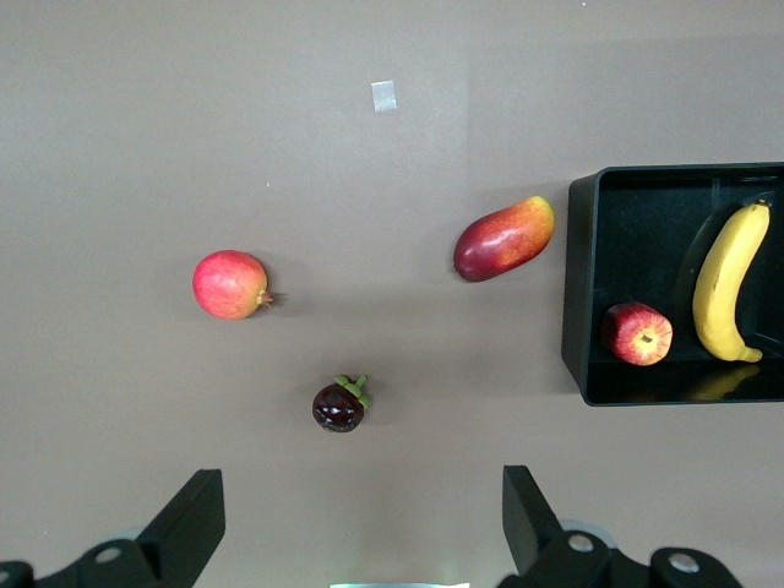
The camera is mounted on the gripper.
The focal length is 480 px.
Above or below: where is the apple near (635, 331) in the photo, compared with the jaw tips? The apple near (635, 331) appears above the jaw tips in the photo.
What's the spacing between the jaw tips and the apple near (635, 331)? The fingertips are 44.0 centimeters from the apple near (635, 331).
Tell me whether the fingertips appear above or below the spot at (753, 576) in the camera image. In the camera image, the fingertips are above the spot at (753, 576).
